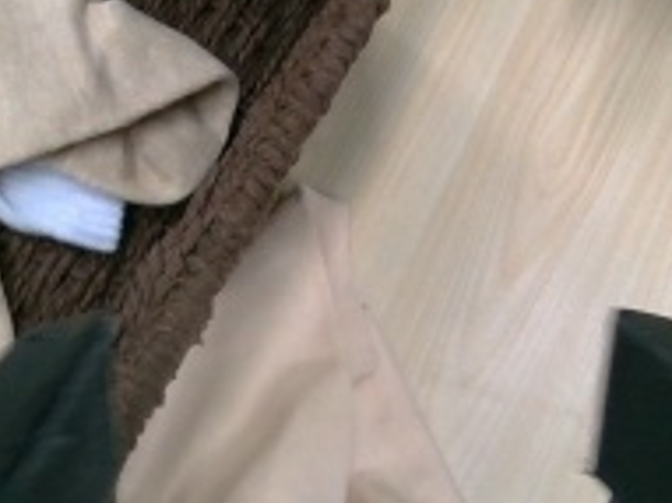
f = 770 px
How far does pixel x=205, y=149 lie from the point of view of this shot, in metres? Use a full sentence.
Seen from the camera, pixel x=205, y=149 lies at a depth of 0.243 m.
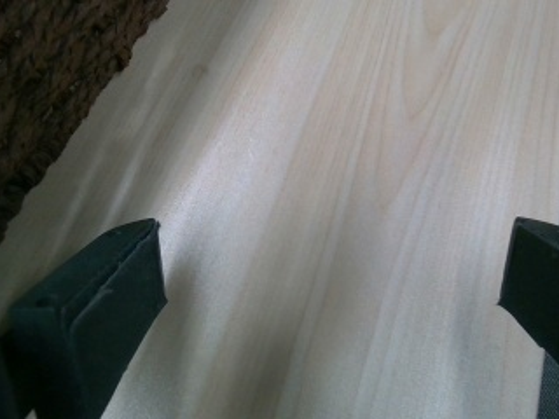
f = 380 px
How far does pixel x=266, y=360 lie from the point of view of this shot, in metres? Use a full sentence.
Seen from the camera, pixel x=266, y=360 lies at a depth of 0.115 m.
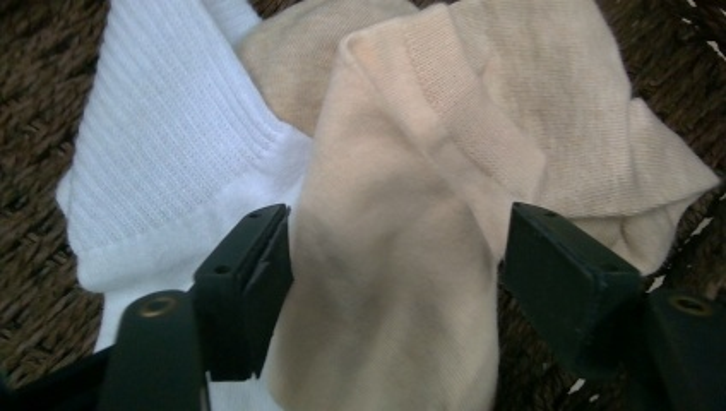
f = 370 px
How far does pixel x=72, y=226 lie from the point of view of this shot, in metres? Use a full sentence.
Seen from the camera, pixel x=72, y=226 lies at a depth of 0.102 m.
